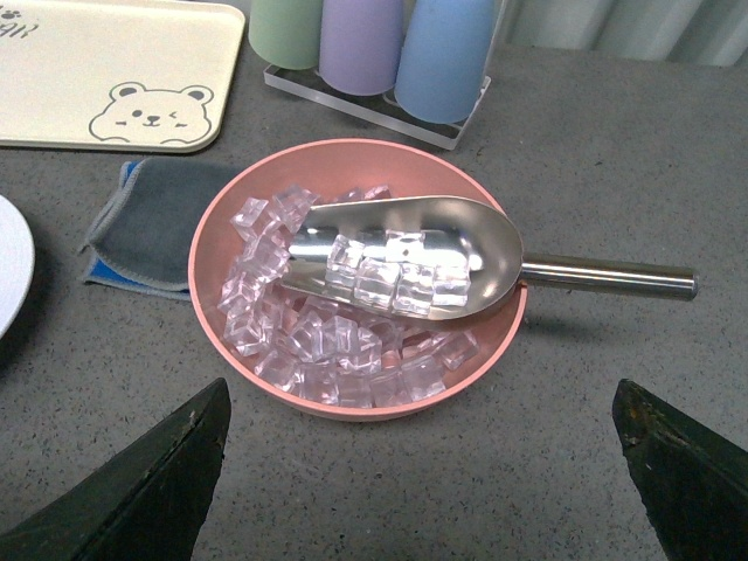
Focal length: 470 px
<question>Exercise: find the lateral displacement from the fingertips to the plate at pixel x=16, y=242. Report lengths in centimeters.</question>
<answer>left: 26.6</answer>
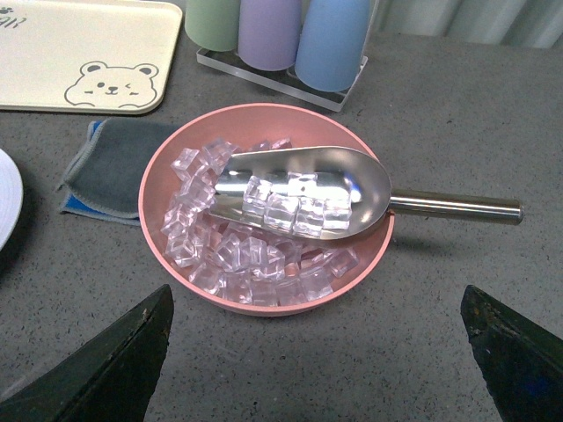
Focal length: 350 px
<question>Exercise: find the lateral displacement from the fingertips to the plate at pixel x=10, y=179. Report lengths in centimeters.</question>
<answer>left: 26.8</answer>
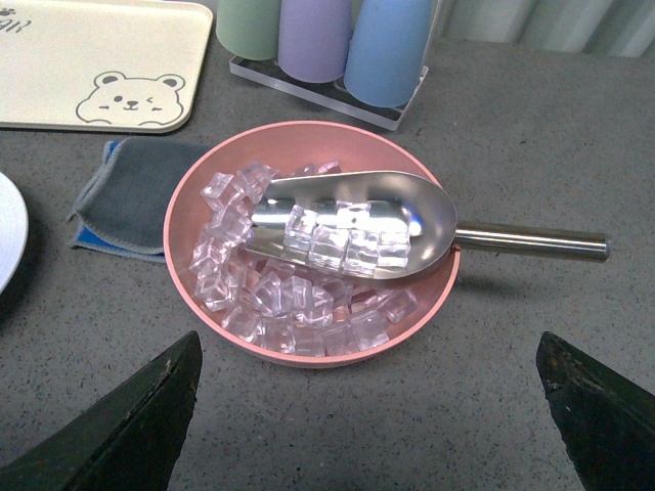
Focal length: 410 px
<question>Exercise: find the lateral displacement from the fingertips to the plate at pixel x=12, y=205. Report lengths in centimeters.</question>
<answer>left: 26.9</answer>
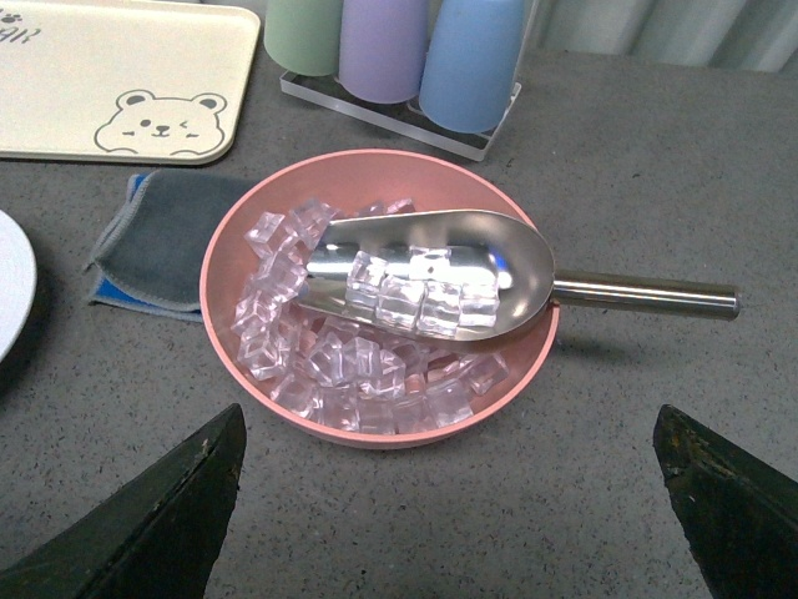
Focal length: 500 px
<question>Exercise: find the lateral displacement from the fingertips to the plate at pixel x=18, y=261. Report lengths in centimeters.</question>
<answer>left: 26.6</answer>
